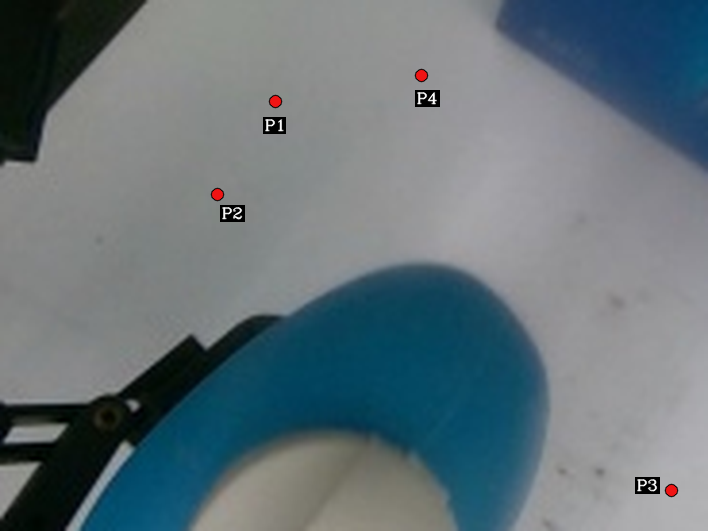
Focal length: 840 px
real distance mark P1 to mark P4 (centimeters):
6.8
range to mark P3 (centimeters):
36.8
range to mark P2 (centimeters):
39.5
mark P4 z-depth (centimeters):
39.3
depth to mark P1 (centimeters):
39.6
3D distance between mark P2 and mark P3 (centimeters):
24.5
